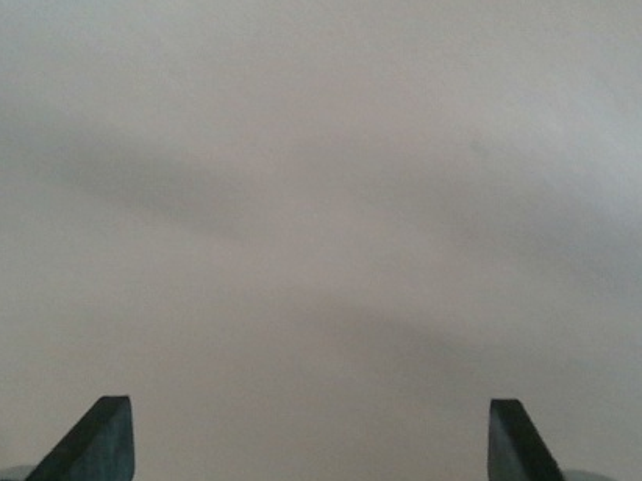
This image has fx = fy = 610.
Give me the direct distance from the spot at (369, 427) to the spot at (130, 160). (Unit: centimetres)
19.0
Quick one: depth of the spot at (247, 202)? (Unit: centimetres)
30.4
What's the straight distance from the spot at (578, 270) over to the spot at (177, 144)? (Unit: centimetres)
21.5
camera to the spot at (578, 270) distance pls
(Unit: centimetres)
31.3
